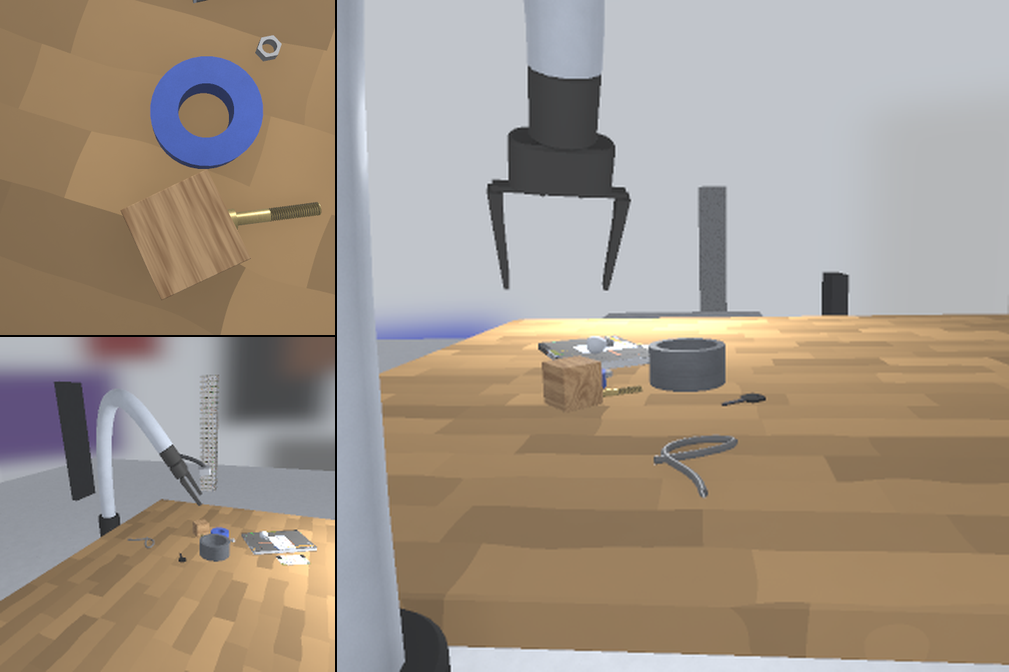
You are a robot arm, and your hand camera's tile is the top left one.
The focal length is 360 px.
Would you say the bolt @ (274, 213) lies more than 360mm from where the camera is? no
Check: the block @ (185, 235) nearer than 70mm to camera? no
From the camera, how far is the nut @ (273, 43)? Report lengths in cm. Close to 22.8cm.
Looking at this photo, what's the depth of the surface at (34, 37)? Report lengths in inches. Close to 9.2in.
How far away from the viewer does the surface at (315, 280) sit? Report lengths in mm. Maybe 216mm.
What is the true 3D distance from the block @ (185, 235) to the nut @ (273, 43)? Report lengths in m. Looks like 0.135m.
